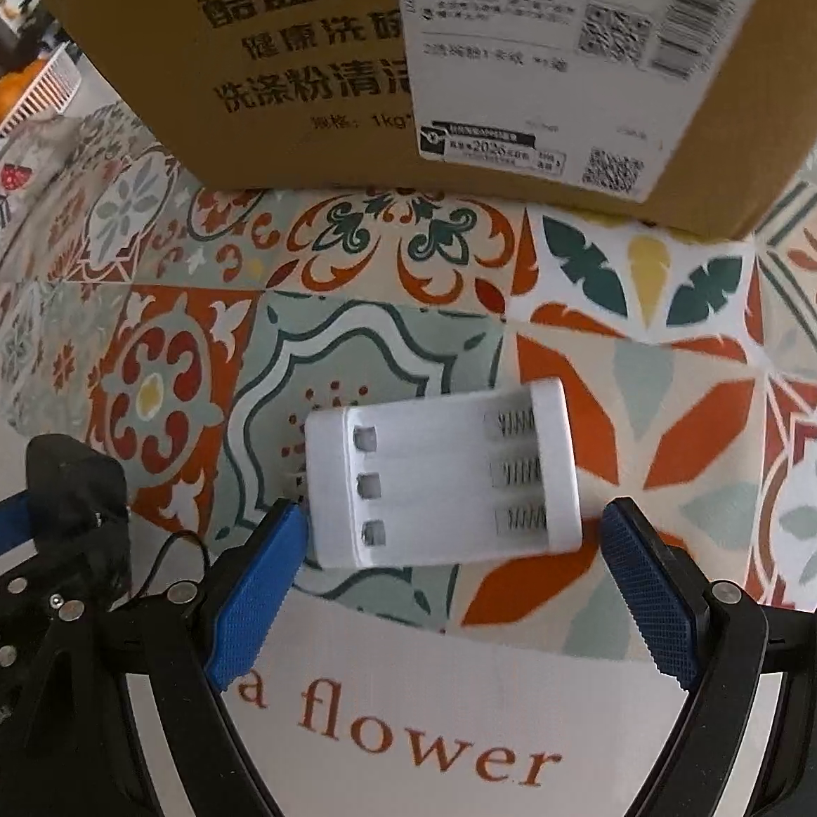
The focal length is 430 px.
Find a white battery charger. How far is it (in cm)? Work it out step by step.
Position in the image: (472, 475)
Edges: (431, 397), (450, 563)
Apparent size = √((450 − 431)² + (563 − 397)²) = 167 px
Real size ≈ 4.7 cm
Distance = focal length × real size ÷ apparent size = 430 × 4.7 ÷ 167 = 12.1 cm
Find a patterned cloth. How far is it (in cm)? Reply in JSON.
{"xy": [796, 393], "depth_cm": 11.6}
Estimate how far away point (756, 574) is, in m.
0.10
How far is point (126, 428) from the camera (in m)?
0.15
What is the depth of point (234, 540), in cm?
13.2
